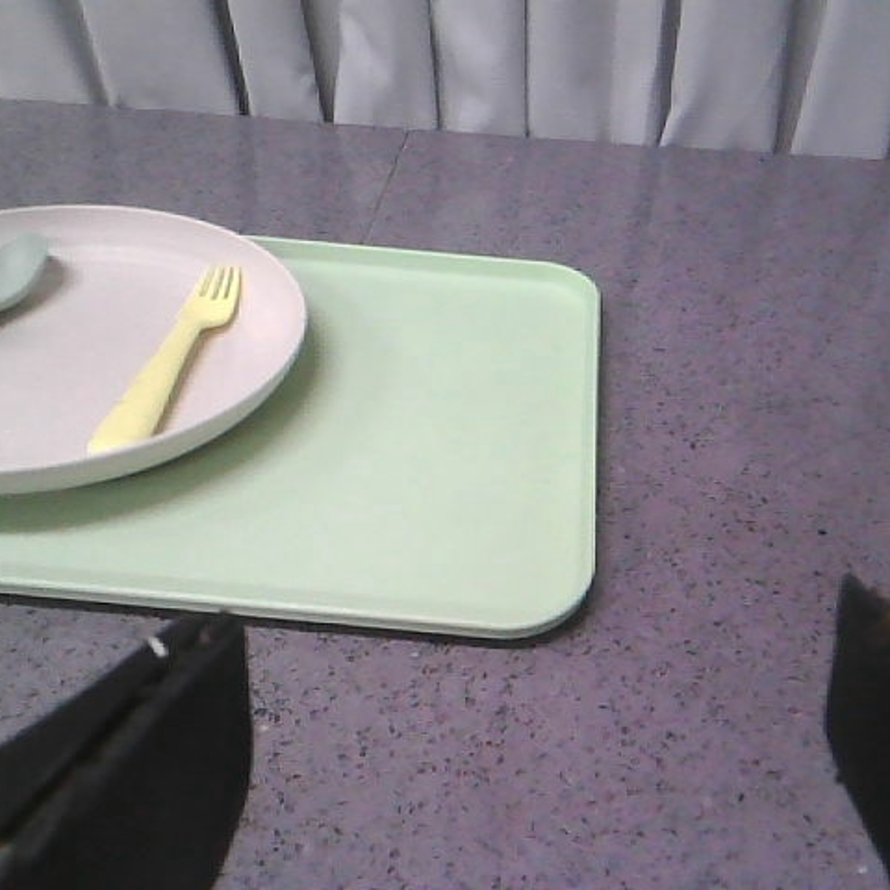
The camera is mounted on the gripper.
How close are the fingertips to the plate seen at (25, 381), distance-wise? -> Close to 391 millimetres.
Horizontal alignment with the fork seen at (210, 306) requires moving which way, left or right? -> That's left.
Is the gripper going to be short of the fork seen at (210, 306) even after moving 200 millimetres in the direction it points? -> Yes
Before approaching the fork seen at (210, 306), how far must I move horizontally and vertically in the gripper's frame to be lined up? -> Shift 166 millimetres left and 41 millimetres down.
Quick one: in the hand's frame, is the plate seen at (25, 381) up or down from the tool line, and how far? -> Move 61 millimetres down.
